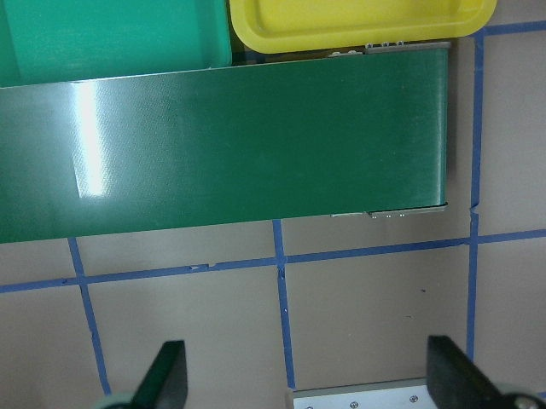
If the picture stays fixed, which way must the frame move to put the green tray seen at (54, 40) in the centre, left or right?
left
If someone accidentally deleted half the image and the part of the green tray seen at (54, 40) survived, which half went, left or right?
right
